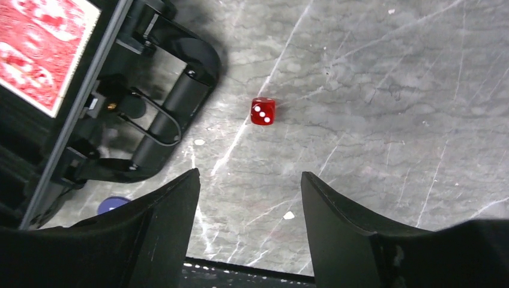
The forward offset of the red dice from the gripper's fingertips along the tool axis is 6 centimetres.
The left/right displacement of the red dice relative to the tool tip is 1 centimetre to the right.
